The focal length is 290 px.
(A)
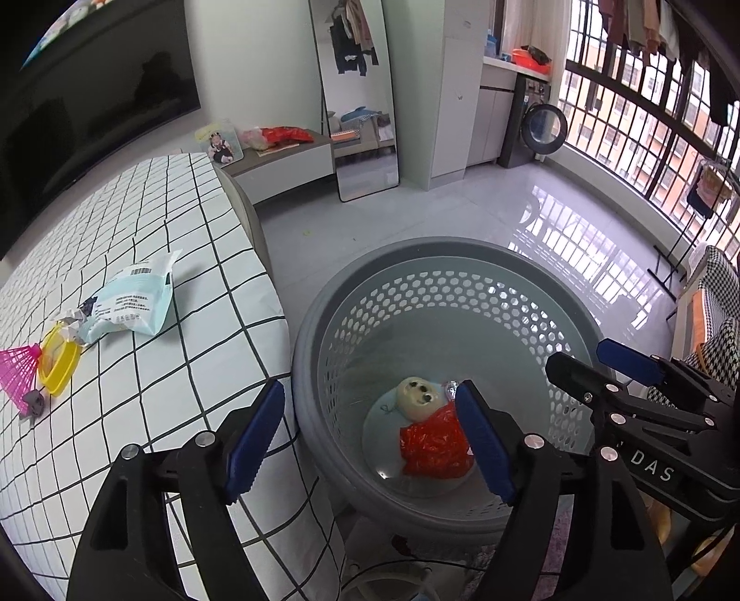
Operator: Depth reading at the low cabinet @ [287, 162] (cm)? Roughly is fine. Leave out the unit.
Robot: 118
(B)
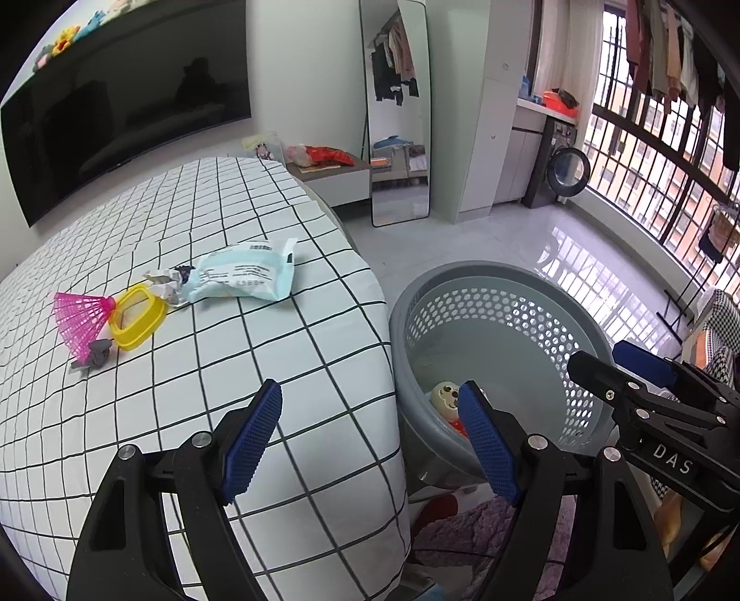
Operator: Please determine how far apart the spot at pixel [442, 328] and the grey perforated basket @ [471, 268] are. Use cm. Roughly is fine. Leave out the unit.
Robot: 9
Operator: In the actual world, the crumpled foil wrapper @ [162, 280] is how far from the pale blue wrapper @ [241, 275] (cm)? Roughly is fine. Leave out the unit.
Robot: 9
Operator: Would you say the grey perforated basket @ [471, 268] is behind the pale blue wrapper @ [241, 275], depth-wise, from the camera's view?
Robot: Yes.
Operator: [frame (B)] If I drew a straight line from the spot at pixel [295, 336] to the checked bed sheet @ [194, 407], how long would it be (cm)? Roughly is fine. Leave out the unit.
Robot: 10
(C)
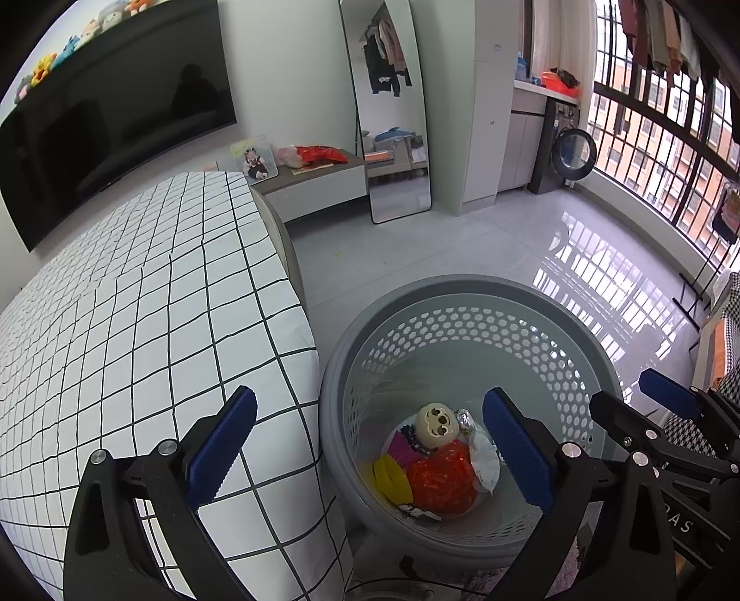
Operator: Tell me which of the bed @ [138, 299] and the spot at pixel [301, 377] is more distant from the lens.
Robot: bed @ [138, 299]
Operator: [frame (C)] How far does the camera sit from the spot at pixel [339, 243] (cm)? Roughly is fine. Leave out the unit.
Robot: 146
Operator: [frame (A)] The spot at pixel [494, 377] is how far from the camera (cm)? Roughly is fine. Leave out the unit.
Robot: 34
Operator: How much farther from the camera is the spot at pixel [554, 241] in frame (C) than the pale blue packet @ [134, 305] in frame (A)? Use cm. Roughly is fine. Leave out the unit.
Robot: 133
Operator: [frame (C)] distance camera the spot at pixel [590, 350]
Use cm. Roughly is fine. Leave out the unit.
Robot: 21
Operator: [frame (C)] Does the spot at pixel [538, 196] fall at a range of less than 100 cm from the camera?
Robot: No.
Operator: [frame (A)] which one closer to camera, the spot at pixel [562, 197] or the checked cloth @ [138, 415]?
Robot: checked cloth @ [138, 415]
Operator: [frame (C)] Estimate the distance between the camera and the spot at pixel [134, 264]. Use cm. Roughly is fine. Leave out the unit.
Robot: 28
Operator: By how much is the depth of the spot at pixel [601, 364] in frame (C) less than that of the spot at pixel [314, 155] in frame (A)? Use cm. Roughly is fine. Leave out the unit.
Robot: 104
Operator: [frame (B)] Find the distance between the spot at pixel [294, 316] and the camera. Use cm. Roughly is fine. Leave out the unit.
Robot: 22
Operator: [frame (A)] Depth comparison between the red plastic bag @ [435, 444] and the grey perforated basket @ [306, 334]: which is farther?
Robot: red plastic bag
